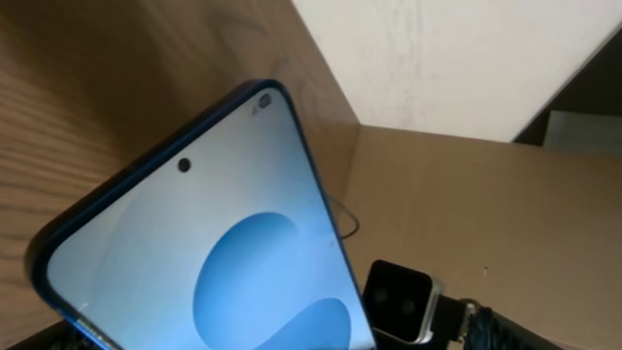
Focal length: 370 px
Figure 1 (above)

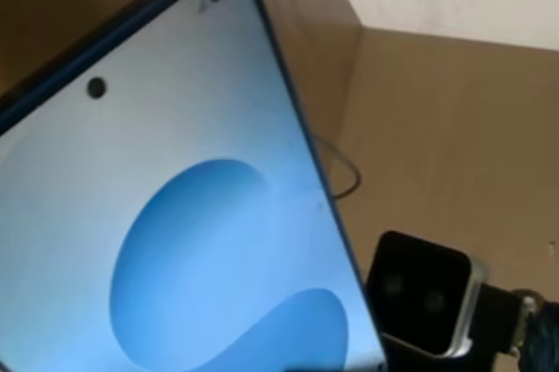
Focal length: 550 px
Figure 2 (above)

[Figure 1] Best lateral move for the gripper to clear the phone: right.
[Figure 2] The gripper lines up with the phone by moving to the left.
